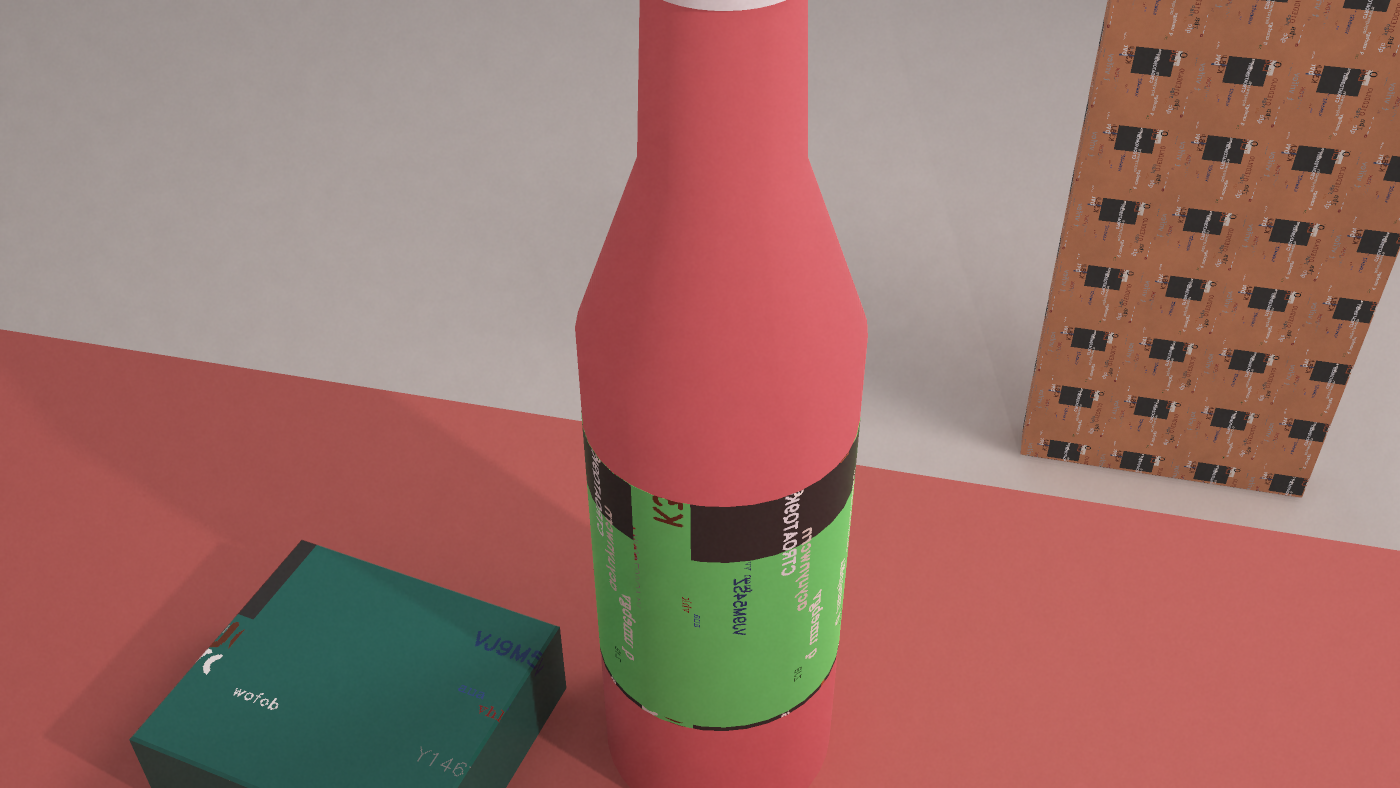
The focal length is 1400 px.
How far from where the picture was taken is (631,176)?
10.39 inches

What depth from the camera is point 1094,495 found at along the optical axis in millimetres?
1662

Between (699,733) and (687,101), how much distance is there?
159mm

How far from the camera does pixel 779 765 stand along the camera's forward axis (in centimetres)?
34.6

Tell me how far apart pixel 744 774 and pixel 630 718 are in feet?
0.10

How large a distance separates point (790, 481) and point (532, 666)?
11.3cm

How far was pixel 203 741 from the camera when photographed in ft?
1.12

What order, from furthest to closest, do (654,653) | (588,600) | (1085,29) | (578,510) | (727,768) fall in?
(1085,29)
(578,510)
(588,600)
(727,768)
(654,653)

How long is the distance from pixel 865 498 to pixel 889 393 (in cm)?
137.2

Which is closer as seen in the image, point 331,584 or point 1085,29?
point 331,584

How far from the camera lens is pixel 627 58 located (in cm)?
248.5

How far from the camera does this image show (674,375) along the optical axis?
26.4 centimetres

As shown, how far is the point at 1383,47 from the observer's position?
129.2 centimetres

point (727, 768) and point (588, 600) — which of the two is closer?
point (727, 768)

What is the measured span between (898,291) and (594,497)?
1.70 m

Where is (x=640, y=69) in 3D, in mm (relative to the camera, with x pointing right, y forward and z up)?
(-10, 246, 57)

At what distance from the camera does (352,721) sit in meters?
0.35

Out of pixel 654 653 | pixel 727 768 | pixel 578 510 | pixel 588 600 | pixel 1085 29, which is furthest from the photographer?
pixel 1085 29

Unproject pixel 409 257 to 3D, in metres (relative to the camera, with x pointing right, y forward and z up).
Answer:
(-0.420, 2.032, 0.198)

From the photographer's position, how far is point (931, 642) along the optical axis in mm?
400

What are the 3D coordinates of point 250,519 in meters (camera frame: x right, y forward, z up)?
(-0.140, 0.438, -0.039)

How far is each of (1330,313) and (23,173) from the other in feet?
6.21

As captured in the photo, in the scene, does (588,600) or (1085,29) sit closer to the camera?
(588,600)
